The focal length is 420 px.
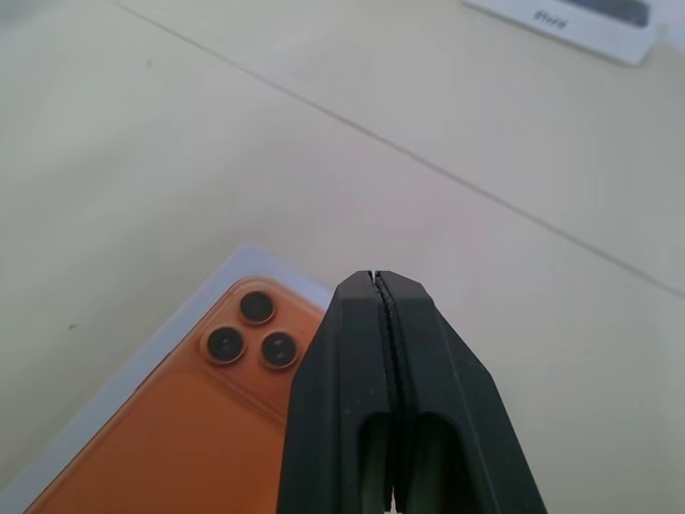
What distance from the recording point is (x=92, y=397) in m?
0.12

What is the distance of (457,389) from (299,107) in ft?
0.59

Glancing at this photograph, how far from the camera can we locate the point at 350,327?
2.80 inches

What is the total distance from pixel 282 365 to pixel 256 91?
149 millimetres

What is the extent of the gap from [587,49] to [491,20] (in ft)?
0.21

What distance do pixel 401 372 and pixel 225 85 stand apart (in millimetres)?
193

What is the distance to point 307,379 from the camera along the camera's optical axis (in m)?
0.07

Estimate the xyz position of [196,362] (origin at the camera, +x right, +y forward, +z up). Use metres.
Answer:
(-0.041, 0.121, -0.030)

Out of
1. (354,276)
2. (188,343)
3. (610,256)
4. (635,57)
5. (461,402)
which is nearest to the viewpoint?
(461,402)

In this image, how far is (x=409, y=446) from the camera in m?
0.06

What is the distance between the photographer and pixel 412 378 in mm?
62

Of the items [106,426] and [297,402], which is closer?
[297,402]

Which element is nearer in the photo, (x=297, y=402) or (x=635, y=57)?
(x=297, y=402)

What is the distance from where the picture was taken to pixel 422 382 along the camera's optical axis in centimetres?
6.2

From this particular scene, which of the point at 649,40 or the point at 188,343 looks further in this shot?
the point at 649,40

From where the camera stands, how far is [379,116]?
21.3cm

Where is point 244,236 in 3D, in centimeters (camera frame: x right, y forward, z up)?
(-3.3, 15.3, 0.7)

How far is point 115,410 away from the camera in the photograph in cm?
11.4

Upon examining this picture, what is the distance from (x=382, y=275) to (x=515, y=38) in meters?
0.26

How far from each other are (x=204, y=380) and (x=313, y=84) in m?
0.16

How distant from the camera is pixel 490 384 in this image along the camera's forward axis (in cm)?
6.4

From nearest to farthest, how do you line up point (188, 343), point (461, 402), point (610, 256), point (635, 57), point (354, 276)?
point (461, 402)
point (354, 276)
point (188, 343)
point (610, 256)
point (635, 57)

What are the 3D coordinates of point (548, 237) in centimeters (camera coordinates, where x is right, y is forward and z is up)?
(9.1, 18.1, 0.8)
